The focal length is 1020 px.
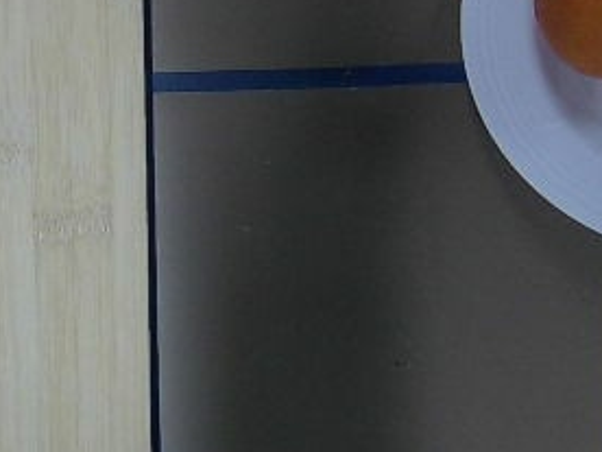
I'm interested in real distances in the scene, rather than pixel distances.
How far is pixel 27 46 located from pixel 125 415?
0.183 m

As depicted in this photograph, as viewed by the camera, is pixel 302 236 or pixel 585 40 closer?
pixel 585 40

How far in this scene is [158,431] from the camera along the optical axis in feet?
1.654

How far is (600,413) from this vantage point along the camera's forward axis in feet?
1.743

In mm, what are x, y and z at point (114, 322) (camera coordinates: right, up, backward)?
(-89, -46, -485)

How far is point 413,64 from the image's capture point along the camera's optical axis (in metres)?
0.491

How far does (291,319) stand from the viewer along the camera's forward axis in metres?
0.504

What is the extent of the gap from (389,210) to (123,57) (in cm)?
14.7

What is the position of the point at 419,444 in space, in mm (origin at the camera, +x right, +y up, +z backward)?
(58, -108, -524)

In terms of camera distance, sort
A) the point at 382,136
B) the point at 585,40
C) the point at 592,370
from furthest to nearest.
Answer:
the point at 592,370 > the point at 382,136 > the point at 585,40

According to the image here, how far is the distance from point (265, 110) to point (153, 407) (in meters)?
0.156

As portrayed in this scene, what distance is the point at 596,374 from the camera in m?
0.527

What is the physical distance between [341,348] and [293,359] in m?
0.024

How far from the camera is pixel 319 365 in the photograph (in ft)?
1.674

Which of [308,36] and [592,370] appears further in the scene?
[592,370]

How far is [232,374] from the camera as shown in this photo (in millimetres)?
506

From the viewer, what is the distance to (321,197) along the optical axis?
1.623 ft

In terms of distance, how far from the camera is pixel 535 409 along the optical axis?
20.74 inches

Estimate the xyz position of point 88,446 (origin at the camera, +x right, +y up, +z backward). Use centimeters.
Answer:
(-10.4, -10.7, -49.4)

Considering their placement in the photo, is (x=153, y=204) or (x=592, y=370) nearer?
(x=153, y=204)

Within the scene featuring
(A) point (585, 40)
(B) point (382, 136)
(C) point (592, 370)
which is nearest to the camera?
(A) point (585, 40)

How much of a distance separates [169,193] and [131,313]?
6.0 cm

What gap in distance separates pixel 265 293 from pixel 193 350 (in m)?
0.045
